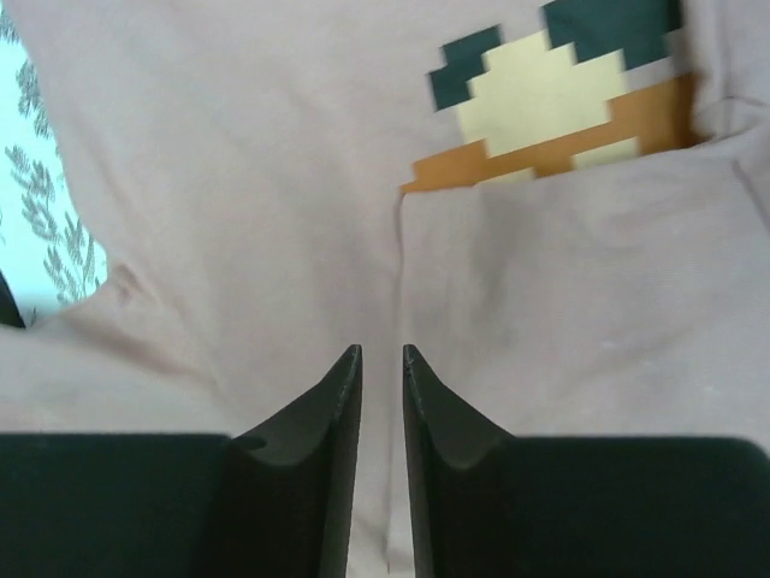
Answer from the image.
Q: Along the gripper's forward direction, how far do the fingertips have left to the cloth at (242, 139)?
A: 8.5 cm
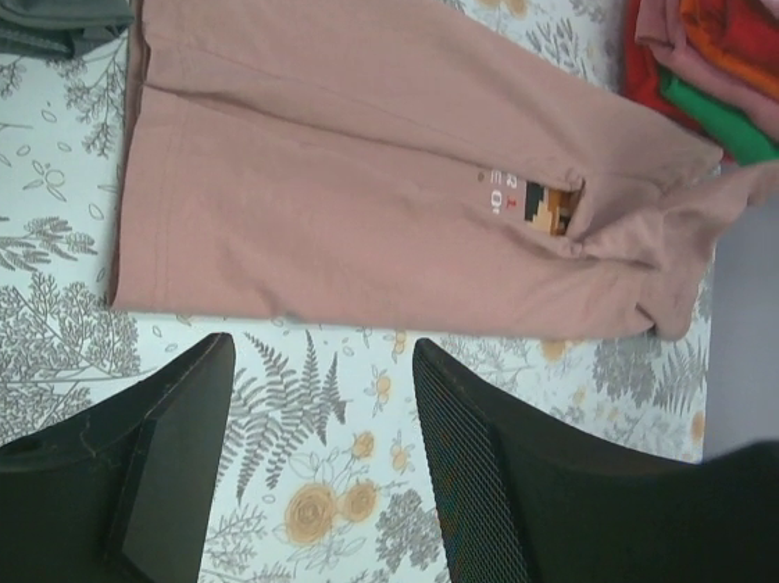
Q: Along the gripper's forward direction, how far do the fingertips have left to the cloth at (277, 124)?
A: 20.2 cm
